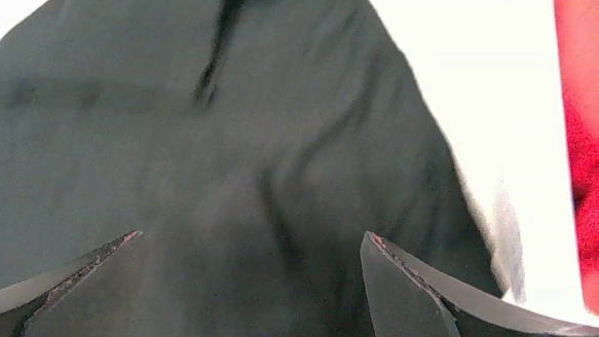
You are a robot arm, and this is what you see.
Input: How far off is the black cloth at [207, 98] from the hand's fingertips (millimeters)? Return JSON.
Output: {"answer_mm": 122}
